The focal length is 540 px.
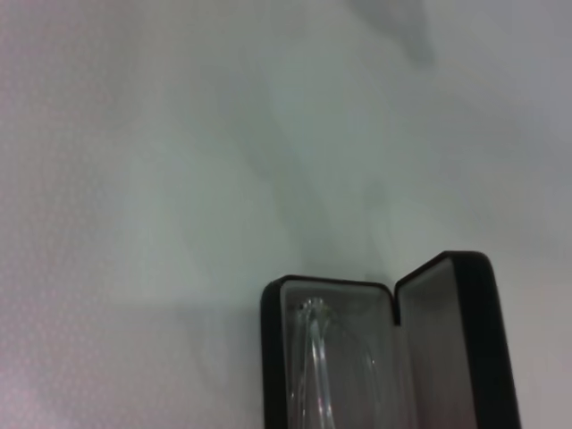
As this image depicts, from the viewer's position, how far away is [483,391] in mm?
176

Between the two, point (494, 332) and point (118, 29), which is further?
point (118, 29)

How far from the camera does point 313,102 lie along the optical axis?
283mm

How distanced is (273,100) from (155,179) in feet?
0.260

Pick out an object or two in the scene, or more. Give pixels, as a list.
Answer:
- clear glasses (326, 366)

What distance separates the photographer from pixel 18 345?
17.7 centimetres

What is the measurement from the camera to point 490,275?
0.188 meters

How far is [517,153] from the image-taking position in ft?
1.232

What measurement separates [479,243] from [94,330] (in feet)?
0.734

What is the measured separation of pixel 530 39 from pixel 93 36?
362mm

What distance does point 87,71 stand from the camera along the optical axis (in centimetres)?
21.9

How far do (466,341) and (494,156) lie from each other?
0.687 ft

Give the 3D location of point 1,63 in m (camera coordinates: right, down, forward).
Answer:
(-0.107, -0.056, 0.201)

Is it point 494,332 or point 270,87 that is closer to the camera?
point 494,332

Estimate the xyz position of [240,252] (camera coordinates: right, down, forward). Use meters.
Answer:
(-0.022, 0.016, 0.231)

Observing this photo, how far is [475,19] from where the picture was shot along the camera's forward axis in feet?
1.336

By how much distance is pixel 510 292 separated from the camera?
0.321 meters

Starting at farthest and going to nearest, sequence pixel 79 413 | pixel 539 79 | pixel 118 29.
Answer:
pixel 539 79, pixel 118 29, pixel 79 413
